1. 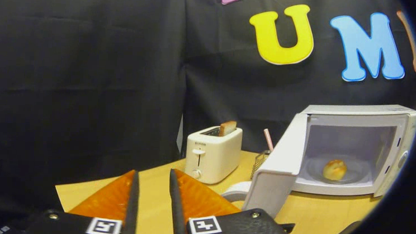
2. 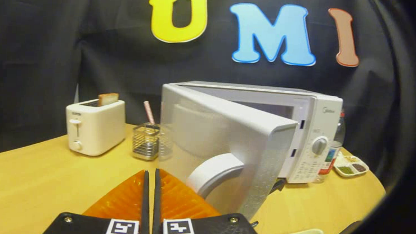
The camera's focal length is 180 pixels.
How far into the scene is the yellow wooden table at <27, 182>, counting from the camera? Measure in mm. About 220 mm from the camera.
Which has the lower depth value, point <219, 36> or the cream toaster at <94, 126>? The cream toaster at <94, 126> is the nearer one.
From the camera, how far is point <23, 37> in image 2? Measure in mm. Approximately 427 mm.
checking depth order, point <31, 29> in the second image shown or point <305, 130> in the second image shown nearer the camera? It's point <305, 130> in the second image shown.
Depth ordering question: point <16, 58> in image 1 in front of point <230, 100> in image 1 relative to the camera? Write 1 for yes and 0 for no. 1
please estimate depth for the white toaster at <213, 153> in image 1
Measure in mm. 470 mm or so.
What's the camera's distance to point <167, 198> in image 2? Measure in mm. About 102 mm.
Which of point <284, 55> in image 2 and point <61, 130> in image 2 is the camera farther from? That's point <61, 130> in image 2.
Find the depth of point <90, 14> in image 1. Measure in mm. Roughly 594 mm.
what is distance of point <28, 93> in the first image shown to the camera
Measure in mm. 463 mm from the camera.
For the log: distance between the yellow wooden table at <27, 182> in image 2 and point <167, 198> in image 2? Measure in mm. It comes to 378 mm.
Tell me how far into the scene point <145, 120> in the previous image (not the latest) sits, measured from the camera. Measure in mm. I'd estimate 886 mm.
